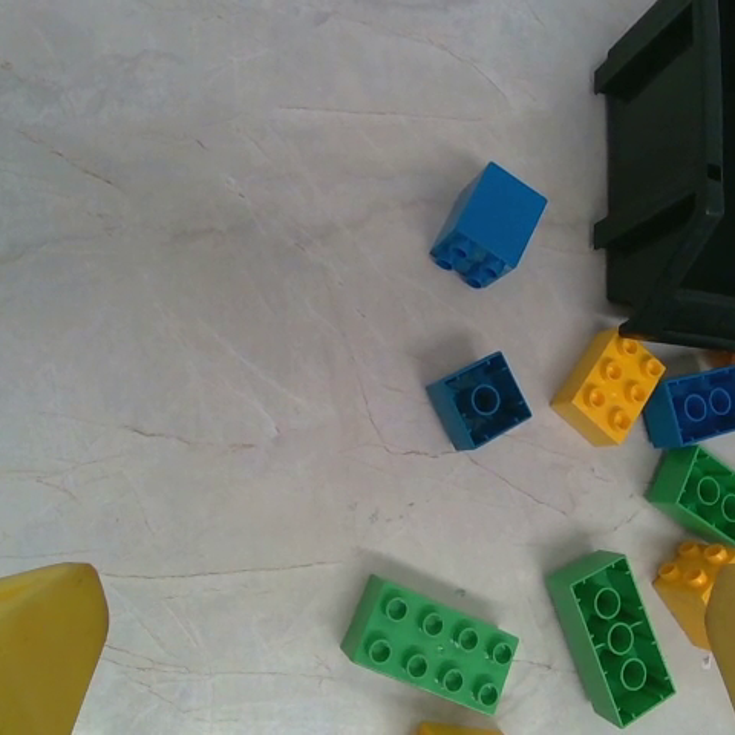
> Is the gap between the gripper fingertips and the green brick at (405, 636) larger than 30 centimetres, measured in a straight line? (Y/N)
N
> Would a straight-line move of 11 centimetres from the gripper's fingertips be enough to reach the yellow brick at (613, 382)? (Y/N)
N
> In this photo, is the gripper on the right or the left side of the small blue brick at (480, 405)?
left
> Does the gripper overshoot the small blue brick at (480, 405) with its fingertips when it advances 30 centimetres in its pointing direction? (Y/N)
Y
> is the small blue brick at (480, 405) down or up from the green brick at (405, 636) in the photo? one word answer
up
